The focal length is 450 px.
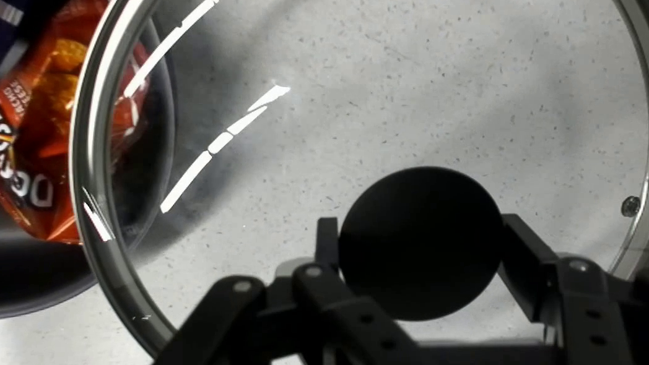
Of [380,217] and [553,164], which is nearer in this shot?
[380,217]

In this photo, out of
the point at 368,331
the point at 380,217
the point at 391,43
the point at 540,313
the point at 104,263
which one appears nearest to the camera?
the point at 368,331

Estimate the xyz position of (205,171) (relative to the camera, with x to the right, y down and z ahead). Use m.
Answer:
(-0.084, -0.008, 0.323)

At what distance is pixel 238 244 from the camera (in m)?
0.345

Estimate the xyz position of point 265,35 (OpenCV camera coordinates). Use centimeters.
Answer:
(-3.7, -9.3, 29.2)

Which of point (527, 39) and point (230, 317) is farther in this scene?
point (527, 39)

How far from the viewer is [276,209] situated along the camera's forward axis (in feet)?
1.100

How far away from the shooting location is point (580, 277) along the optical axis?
0.117 meters

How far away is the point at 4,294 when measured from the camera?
0.301 meters

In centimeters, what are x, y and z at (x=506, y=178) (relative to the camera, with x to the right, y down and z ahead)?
(13.4, -0.3, 33.2)

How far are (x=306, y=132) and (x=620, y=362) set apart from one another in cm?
25.4

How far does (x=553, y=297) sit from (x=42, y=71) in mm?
268

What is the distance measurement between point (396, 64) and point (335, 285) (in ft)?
0.711

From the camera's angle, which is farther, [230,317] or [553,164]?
[553,164]

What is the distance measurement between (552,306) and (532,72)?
0.227 m

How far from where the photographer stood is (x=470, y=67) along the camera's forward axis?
30.2 cm

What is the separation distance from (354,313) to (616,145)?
0.311m

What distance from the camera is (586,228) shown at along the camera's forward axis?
0.348 meters

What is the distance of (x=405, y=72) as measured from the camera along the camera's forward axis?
303 mm

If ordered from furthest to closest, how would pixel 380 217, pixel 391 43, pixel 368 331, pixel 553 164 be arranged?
pixel 553 164 > pixel 391 43 > pixel 380 217 > pixel 368 331

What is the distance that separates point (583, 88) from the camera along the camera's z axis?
1.015 feet

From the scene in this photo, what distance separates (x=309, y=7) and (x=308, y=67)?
1.44 inches

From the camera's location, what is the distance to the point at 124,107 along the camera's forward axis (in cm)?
24.0
